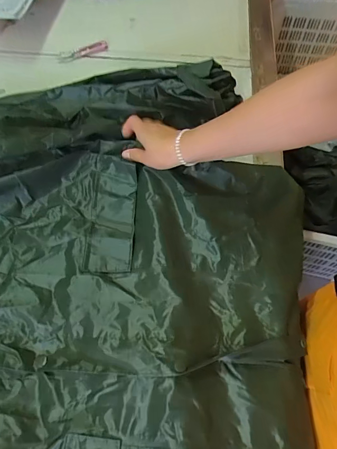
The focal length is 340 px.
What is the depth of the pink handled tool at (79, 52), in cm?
68.2
